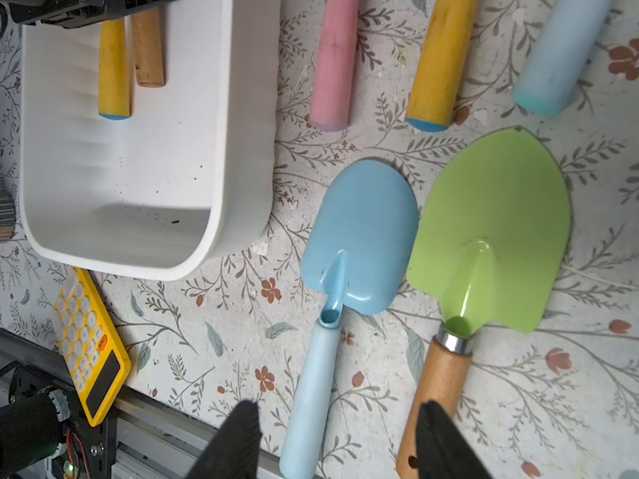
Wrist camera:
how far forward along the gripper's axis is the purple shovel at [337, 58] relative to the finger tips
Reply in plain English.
Only counting the approach direction, the purple shovel at [337, 58] is forward of the fingertip plane by 18 centimetres.

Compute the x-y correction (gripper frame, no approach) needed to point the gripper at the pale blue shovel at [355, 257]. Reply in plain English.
To line the gripper up with the pale blue shovel at [355, 257] in its own frame, it should move 1 centimetre to the right and 4 centimetres down.

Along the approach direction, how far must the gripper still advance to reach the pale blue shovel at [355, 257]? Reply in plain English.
The axial distance from the jaws to the pale blue shovel at [355, 257] is 13 centimetres.

